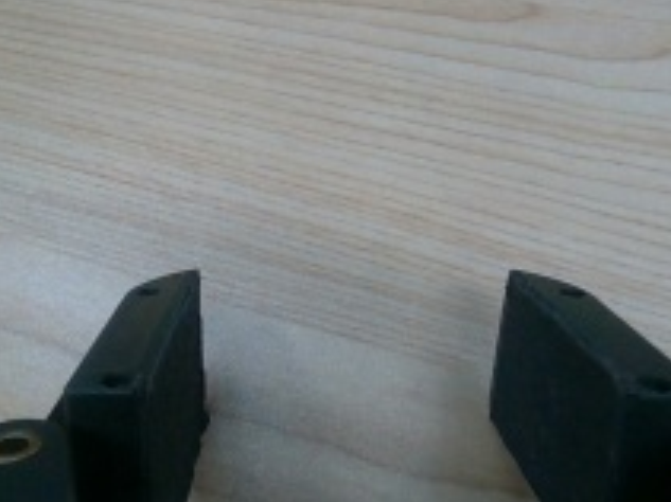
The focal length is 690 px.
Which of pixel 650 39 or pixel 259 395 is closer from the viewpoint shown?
pixel 259 395

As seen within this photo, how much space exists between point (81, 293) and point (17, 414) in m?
0.023

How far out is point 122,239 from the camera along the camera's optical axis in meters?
0.125

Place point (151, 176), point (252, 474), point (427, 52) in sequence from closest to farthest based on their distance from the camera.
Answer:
point (252, 474)
point (151, 176)
point (427, 52)

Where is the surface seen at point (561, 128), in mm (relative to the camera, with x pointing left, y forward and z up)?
(-45, 145, 24)

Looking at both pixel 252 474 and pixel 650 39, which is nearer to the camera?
pixel 252 474

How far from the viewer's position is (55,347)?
0.366 ft

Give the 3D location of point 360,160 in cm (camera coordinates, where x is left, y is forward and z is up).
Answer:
(-0.5, 13.7, 1.8)

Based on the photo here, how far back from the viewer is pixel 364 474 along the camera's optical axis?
103 mm

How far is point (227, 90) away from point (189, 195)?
2.8 centimetres

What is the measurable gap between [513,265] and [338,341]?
35 millimetres

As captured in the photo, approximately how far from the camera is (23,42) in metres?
0.153

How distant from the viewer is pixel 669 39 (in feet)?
0.529

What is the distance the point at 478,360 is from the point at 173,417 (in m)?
0.057

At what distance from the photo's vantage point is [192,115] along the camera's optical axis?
14.2 cm

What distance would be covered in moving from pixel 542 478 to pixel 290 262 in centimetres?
5.8

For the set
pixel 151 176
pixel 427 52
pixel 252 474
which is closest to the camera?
pixel 252 474

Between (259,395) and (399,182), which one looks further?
(399,182)

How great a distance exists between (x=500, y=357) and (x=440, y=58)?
0.082 meters

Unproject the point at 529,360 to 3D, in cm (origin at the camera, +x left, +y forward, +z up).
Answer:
(-2.4, 8.6, -1.3)

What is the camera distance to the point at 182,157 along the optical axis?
136 millimetres

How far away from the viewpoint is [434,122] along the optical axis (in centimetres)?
14.4

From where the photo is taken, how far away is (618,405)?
68 mm
